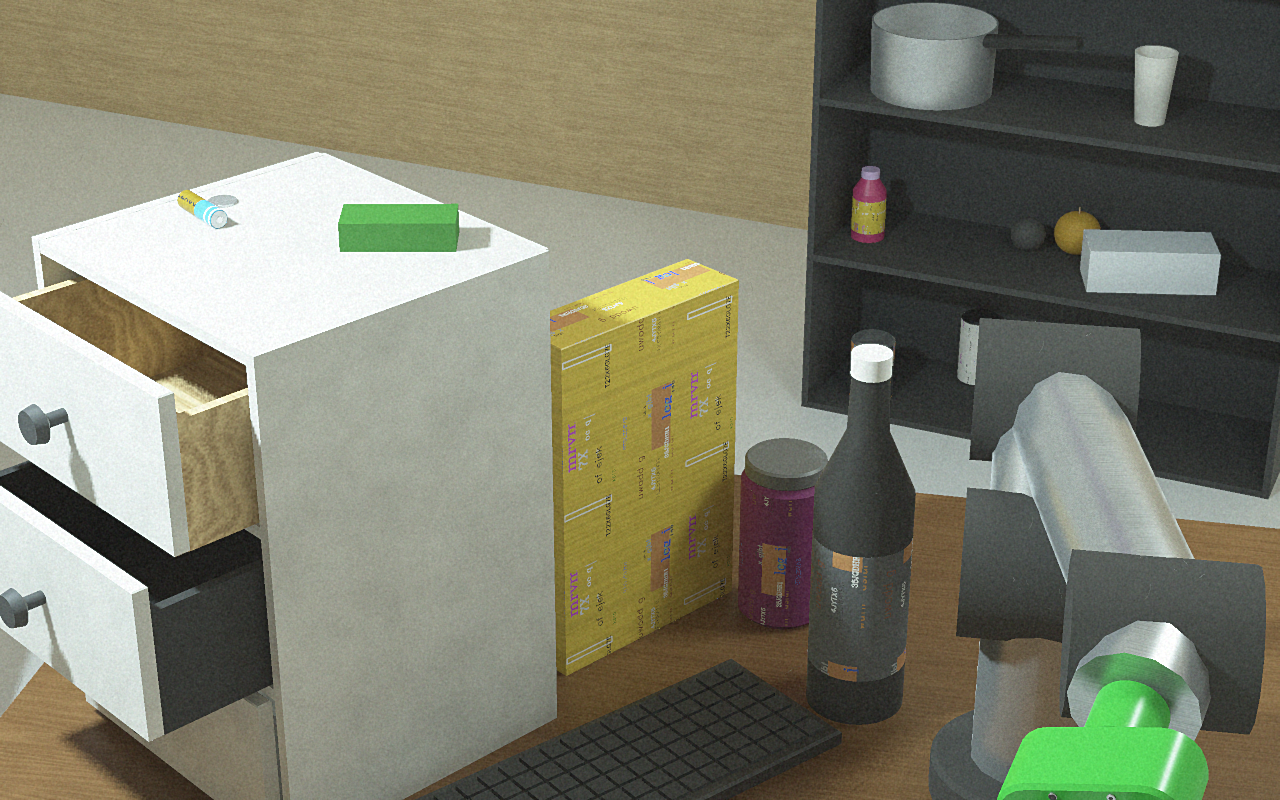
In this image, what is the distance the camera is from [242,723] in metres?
1.581

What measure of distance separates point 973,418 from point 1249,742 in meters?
0.359

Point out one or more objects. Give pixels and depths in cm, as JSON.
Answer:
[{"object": "jar", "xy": [777, 531], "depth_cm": 183.1}, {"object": "bottle", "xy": [861, 559], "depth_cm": 169.1}]

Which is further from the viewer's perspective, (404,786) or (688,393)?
(688,393)

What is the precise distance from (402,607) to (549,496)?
0.144m

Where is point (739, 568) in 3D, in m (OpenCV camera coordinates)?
(0.083, 0.140, 1.883)

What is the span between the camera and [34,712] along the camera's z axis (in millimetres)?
1771

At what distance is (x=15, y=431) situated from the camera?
158.0cm

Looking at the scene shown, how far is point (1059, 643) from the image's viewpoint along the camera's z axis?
1.573 meters

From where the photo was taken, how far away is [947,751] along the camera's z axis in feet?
5.468

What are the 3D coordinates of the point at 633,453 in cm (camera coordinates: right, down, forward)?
(-0.5, 4.2, 178.2)

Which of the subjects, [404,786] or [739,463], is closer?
[404,786]

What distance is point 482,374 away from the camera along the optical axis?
5.194ft

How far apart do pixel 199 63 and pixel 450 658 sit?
11.809 feet

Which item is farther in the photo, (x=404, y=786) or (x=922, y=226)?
(x=922, y=226)

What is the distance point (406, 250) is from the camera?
158.7cm

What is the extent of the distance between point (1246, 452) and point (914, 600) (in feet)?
6.343

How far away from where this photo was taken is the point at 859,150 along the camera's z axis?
3.863 metres
